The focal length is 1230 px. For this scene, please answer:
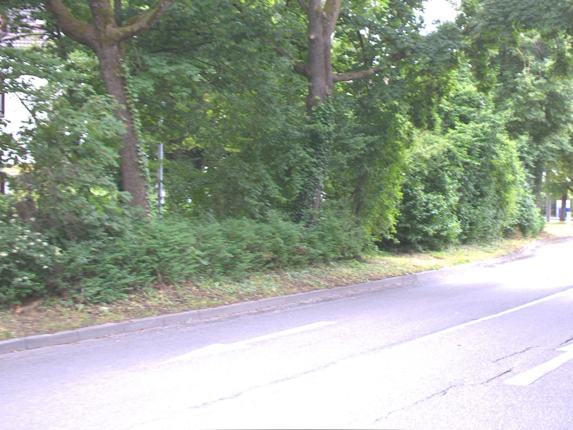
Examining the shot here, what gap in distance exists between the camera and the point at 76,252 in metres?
15.3

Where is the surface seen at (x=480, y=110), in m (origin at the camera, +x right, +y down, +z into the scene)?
(5.59, -2.98, 35.36)

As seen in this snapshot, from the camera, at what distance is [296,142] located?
24493 mm

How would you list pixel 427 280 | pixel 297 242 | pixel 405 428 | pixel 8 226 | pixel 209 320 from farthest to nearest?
pixel 427 280
pixel 297 242
pixel 209 320
pixel 8 226
pixel 405 428

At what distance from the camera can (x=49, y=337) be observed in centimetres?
1327

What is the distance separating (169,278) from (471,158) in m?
17.3

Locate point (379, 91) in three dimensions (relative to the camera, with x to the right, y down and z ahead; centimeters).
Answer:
(205, -268, 2688)

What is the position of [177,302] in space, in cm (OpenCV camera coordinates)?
(-148, 119, 1673)

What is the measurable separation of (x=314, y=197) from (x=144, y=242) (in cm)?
800

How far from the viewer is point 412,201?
1262 inches

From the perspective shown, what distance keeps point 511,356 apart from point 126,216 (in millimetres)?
6130

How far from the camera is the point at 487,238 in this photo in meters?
39.2

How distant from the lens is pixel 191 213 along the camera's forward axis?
70.5ft

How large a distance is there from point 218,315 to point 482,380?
6520 mm

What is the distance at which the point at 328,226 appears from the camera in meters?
23.6

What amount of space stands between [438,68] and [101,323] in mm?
15563

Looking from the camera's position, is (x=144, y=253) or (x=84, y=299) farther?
(x=144, y=253)

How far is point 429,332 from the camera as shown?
1504 centimetres

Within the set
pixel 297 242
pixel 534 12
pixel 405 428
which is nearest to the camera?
pixel 405 428

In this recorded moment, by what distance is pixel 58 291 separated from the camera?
50.9ft

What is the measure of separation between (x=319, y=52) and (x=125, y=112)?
12.3 metres

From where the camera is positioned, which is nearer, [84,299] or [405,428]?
[405,428]

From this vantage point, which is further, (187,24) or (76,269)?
(187,24)
